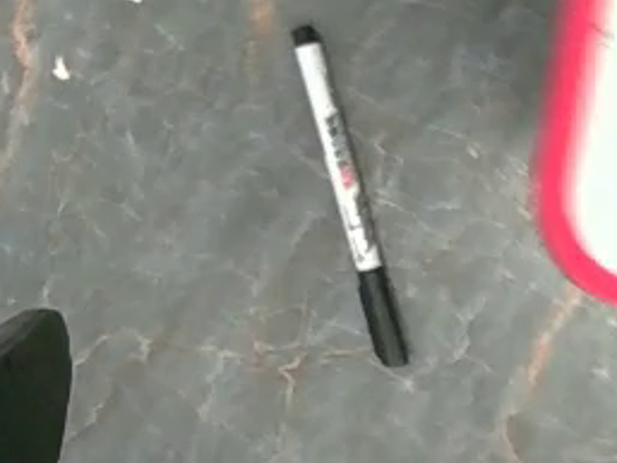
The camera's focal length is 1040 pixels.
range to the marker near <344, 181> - 414 mm.
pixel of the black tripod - Can't see any black tripod.
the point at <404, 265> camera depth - 421 mm.
